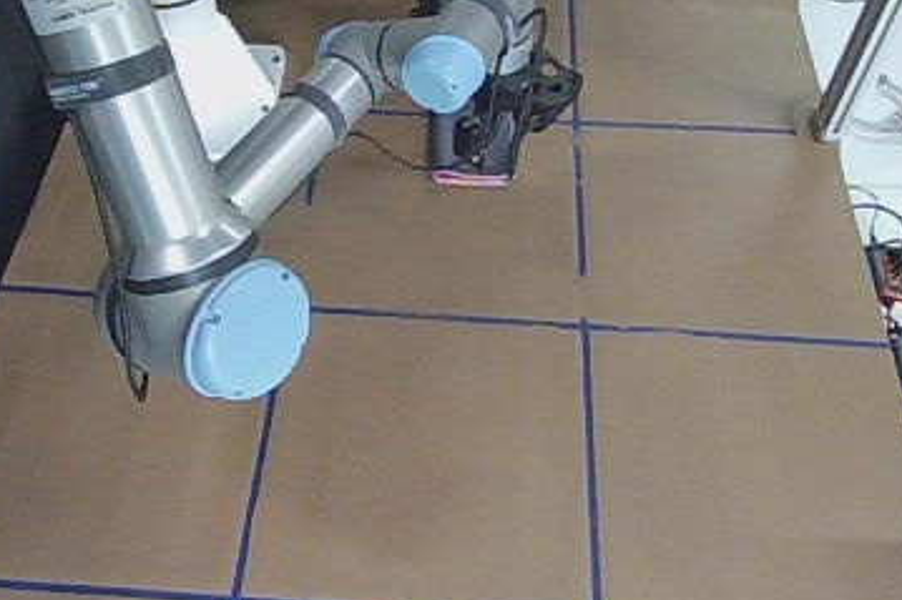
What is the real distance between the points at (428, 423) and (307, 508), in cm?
18.3
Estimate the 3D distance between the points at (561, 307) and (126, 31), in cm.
74.6
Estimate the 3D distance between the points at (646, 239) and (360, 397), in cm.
48.1
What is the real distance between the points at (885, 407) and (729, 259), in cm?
28.3
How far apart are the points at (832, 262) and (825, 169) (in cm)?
18.5
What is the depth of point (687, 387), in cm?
118.4
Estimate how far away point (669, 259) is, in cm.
130.2
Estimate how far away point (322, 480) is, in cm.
110.7
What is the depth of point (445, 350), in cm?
121.2
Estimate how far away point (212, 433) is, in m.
1.145
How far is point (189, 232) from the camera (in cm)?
72.4
